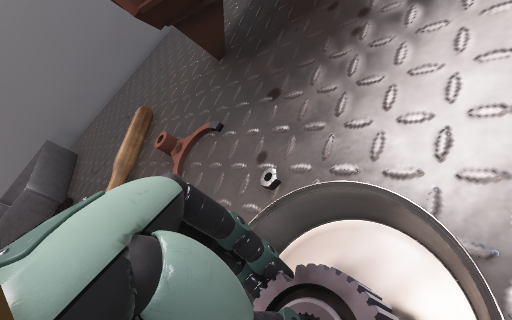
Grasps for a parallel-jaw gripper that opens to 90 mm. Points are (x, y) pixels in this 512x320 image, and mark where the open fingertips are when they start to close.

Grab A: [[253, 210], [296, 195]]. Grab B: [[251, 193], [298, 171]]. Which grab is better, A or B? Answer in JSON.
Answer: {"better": "B", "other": "misses"}

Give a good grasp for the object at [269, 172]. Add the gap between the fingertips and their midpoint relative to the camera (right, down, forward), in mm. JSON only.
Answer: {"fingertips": [[259, 200], [287, 160]], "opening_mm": 42, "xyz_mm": [15, 17, 264]}

